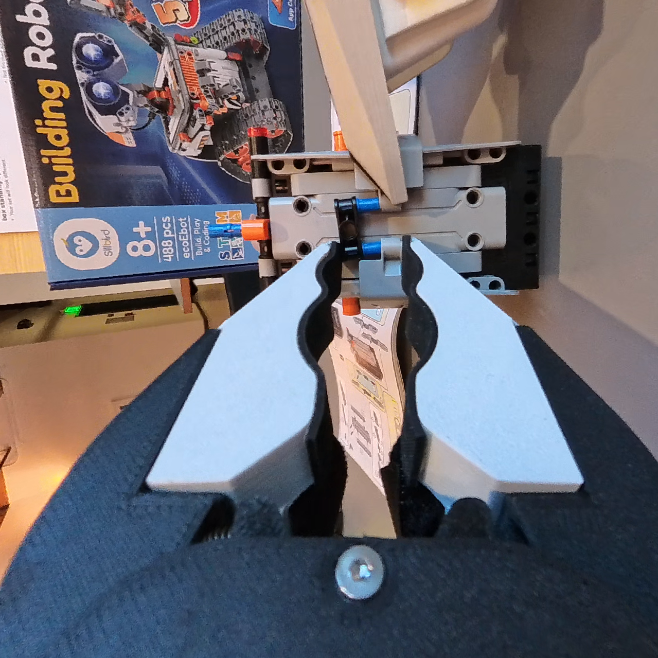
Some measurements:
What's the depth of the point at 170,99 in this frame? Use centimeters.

34.2 cm

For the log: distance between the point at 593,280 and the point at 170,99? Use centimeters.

35.0 cm

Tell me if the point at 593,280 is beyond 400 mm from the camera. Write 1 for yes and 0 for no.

0

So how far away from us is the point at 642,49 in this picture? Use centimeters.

11.7 cm

